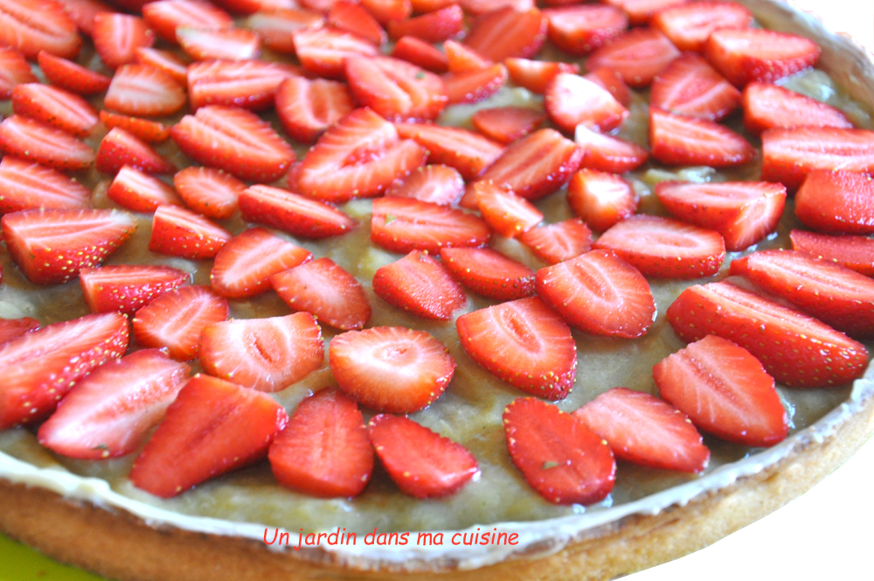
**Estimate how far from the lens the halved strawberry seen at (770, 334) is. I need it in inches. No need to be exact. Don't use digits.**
Nine inches

